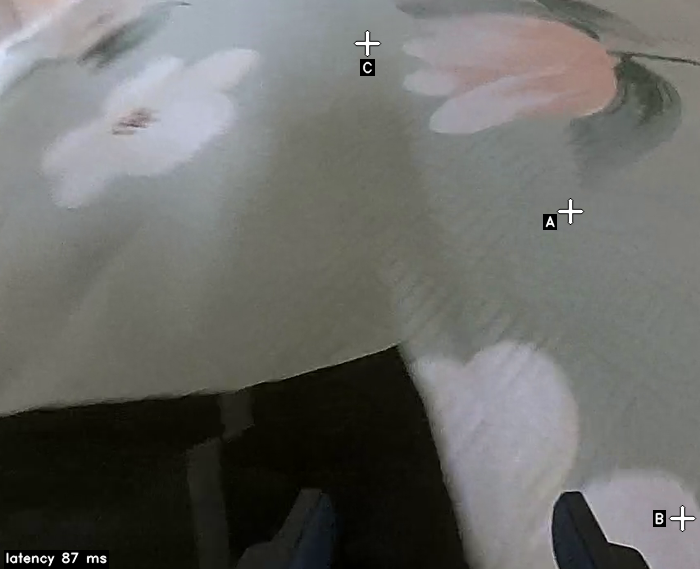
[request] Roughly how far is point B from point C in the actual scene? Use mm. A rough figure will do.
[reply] 393 mm
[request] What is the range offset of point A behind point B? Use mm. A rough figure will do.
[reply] 96 mm
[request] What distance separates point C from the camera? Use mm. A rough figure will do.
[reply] 386 mm
